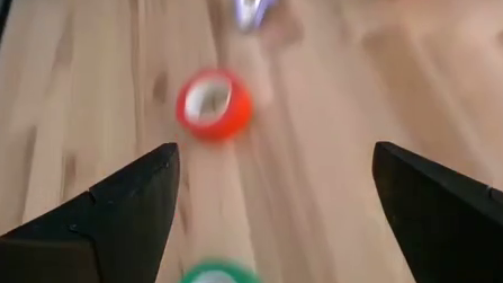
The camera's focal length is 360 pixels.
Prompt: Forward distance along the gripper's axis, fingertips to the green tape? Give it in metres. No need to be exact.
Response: 0.09 metres

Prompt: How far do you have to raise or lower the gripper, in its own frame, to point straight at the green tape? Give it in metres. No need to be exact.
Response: Down by 0.14 metres

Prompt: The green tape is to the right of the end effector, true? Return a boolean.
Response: False

